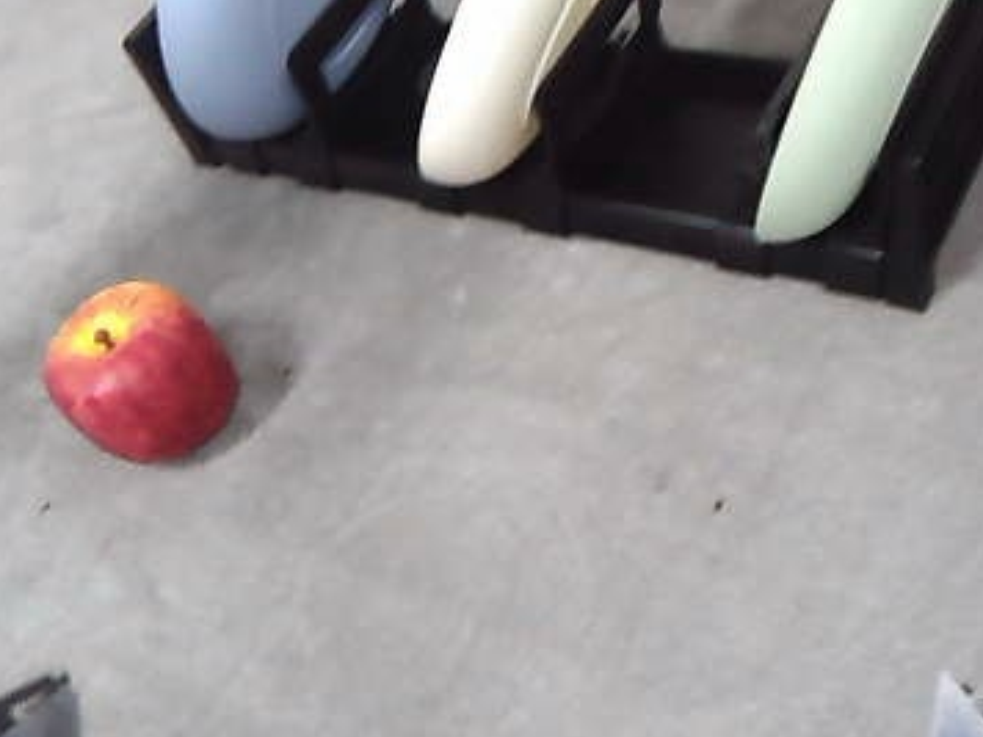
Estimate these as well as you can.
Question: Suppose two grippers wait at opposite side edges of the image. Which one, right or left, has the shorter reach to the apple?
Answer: Left.

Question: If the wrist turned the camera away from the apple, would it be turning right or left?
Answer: Right.

